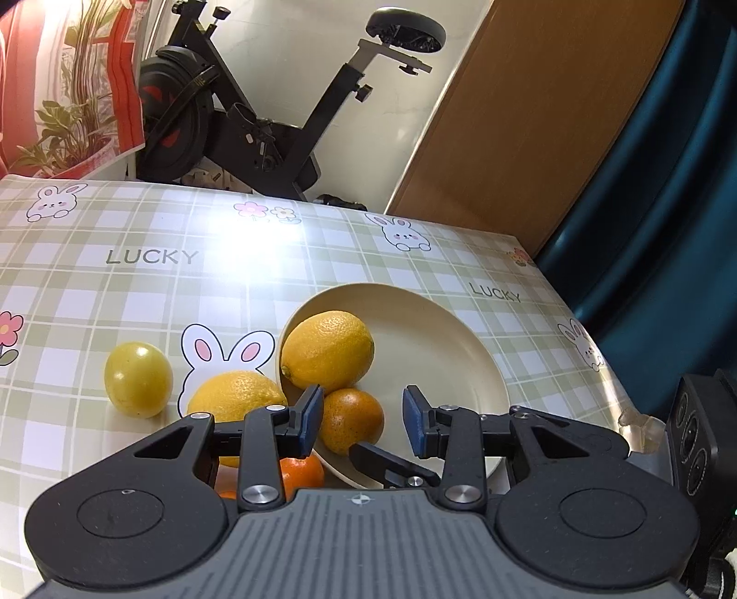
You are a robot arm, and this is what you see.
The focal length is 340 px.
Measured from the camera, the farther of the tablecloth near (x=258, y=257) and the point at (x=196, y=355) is the tablecloth near (x=258, y=257).
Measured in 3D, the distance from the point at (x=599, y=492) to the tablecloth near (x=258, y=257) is 324 mm.
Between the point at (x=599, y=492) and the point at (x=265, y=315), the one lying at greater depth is the point at (x=265, y=315).
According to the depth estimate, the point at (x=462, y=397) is 284 mm from the camera.
